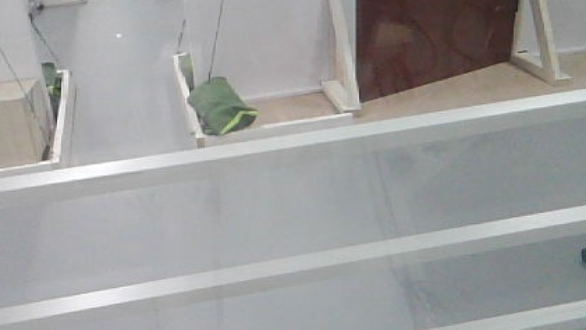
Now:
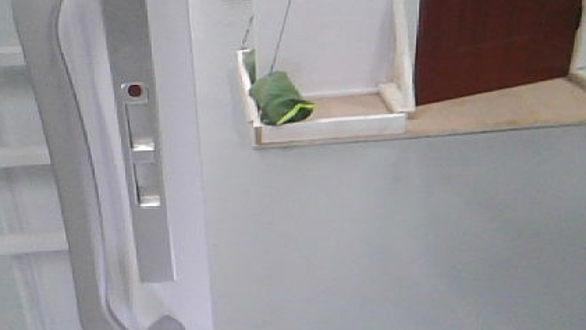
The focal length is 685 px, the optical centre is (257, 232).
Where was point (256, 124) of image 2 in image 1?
[198, 135]
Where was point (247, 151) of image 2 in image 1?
[190, 164]
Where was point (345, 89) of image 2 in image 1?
[288, 90]
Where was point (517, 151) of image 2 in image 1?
[468, 144]
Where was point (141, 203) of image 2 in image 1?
out of view
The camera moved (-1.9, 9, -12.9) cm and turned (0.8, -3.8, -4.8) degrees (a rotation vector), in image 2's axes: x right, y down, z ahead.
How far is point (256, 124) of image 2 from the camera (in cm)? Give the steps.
Match in image 1: (198, 135)
Lens distortion: small
With the camera's turn undone = (198, 135) rotated by (-0.8, 3.8, 4.8) degrees = (251, 142)
Parallax in y = 142 − 124 = 18 px
Pixels from centre = 142 − 232 = -90 px
Depth = (focal length × move down − pixels from centre × move ahead) / parallax = (685 × 9 − (-90) × (-12.9)) / 18 = (6165 − 1161) / 18 = 5004 / 18 = 278.0 cm
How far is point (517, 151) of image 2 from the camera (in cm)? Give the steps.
Match in image 1: (468, 144)
Lens distortion: small
With the camera's turn undone = (468, 144) rotated by (-0.8, 3.8, 4.8) degrees = (525, 172)
Parallax in y = 172 − 151 = 21 px
Pixels from centre = 172 − 232 = -60 px
Depth = (focal length × move down − pixels from centre × move ahead) / parallax = (685 × 9 − (-60) × (-12.9)) / 21 = (6165 − 774) / 21 = 5391 / 21 = 256.7 cm
